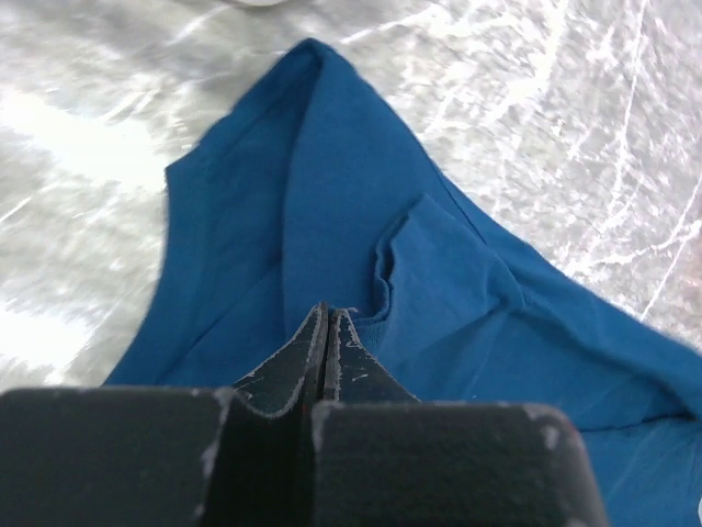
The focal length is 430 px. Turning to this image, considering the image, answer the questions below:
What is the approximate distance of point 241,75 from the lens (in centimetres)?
24.2

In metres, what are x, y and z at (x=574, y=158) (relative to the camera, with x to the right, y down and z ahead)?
(0.193, -0.092, 0.365)

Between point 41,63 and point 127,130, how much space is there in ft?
0.15

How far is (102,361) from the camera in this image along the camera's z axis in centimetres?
22.0

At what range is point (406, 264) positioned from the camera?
0.27m

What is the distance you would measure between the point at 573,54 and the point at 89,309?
40.3 cm

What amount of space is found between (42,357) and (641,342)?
1.416ft

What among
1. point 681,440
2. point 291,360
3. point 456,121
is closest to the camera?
point 291,360

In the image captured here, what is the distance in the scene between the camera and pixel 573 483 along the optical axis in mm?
30

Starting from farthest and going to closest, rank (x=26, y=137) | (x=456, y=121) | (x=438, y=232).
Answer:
(x=456, y=121), (x=438, y=232), (x=26, y=137)

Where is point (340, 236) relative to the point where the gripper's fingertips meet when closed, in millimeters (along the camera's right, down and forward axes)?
(1, -36, 115)

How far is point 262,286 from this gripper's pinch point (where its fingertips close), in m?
0.11

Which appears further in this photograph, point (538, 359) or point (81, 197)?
point (538, 359)

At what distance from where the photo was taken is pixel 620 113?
1.275ft

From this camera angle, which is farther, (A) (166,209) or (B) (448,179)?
(B) (448,179)

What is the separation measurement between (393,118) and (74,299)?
20.9 cm

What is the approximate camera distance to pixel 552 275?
330 mm

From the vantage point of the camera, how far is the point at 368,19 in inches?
10.79

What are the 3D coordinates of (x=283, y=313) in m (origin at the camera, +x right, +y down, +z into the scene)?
(-0.039, 0.028, 0.252)

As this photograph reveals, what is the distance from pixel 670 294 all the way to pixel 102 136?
517mm

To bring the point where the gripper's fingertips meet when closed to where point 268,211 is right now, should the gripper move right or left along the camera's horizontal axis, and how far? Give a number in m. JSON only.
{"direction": "left", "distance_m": 0.041}

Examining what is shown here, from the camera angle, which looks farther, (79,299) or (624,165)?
(624,165)

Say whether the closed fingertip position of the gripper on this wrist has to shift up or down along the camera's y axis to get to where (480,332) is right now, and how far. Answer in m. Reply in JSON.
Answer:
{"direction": "down", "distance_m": 0.029}

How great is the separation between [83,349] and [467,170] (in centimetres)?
26.8

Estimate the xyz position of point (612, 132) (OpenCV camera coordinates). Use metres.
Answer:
(0.239, -0.121, 0.385)

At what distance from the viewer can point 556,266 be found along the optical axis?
14.24 inches

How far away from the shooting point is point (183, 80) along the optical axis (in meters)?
0.23
